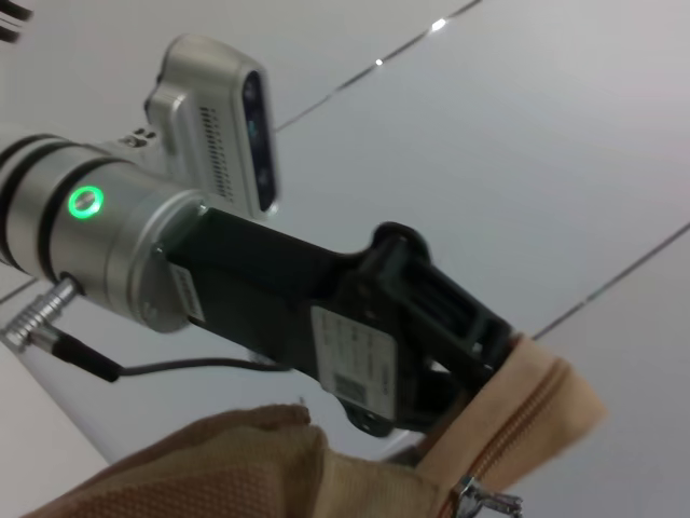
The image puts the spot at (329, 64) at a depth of 0.73 m.
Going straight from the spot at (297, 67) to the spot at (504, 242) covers 0.31 m.
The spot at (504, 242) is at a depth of 0.78 m.
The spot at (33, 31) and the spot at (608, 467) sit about 0.74 m from each other.
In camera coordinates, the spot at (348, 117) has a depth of 0.74 m.
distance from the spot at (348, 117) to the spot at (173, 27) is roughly 0.21 m
